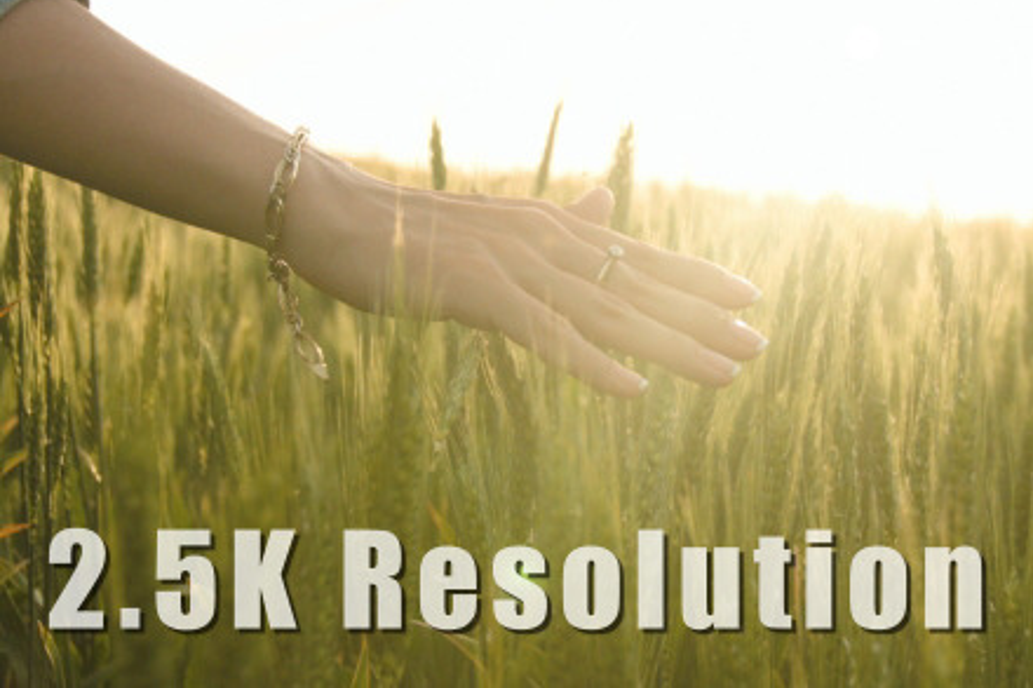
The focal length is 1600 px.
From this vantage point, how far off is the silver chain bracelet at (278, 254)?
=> 22.7 in.
